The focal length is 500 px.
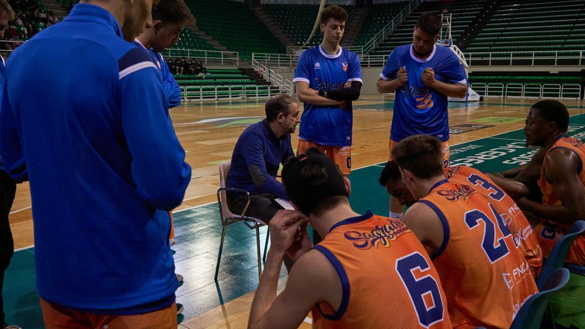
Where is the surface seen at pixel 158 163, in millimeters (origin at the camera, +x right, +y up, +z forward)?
(-308, 2, 1161)

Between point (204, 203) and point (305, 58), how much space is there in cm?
244

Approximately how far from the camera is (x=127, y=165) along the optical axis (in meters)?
1.22

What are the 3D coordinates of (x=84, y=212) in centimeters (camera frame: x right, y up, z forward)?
(-49, -11, 119)

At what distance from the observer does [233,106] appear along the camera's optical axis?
60.4 ft

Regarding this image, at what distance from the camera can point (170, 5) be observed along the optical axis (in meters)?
2.25

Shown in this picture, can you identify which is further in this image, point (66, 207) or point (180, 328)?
point (180, 328)

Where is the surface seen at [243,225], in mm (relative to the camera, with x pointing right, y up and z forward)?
(-480, -600, 4899)

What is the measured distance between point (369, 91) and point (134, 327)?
28.6m

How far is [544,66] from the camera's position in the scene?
76.2 ft

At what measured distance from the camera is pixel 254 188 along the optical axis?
3.58 m

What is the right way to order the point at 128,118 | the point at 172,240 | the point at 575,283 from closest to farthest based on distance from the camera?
the point at 128,118 < the point at 575,283 < the point at 172,240

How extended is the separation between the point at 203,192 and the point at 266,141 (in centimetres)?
284

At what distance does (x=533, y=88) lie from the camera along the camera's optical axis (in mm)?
23396

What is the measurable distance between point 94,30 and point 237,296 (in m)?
2.43

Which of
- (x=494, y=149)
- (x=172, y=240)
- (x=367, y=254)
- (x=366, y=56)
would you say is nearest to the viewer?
(x=367, y=254)

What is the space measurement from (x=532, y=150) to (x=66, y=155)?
9.13 m

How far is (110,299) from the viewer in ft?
4.02

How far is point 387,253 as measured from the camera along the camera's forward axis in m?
1.41

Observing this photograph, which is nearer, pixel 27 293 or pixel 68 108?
pixel 68 108

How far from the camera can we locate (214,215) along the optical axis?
5204 mm

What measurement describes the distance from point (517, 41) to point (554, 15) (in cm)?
327

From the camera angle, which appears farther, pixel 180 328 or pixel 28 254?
pixel 28 254
